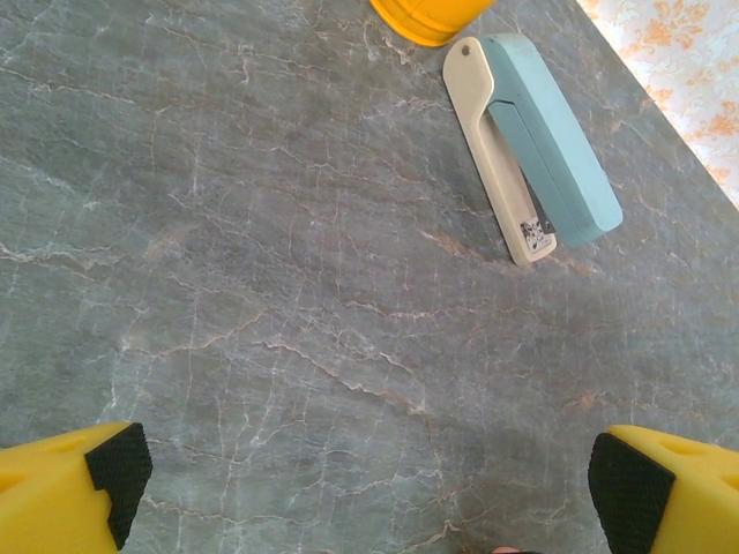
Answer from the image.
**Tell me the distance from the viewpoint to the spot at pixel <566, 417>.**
roughly 0.320 m

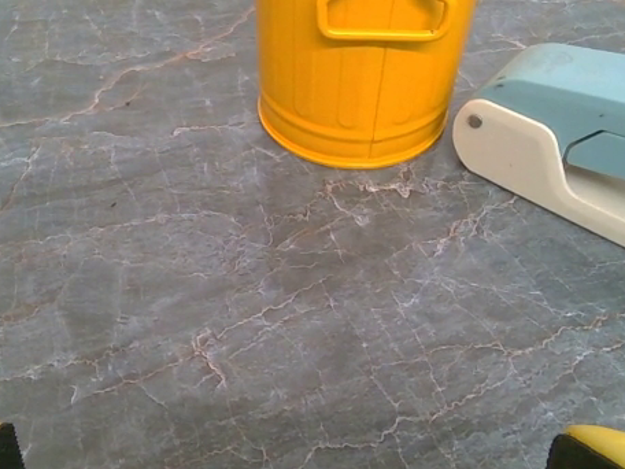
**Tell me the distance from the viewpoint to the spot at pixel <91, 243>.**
roughly 0.212 m

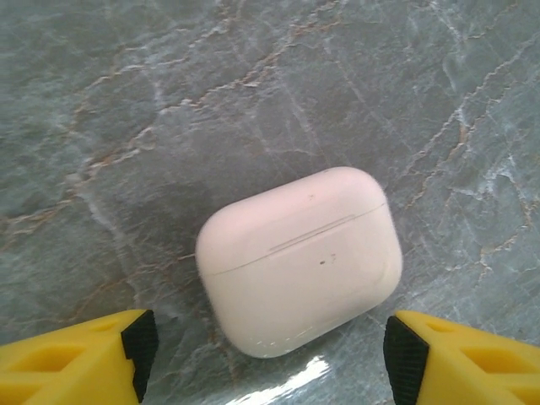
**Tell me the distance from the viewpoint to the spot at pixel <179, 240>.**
roughly 0.099 m

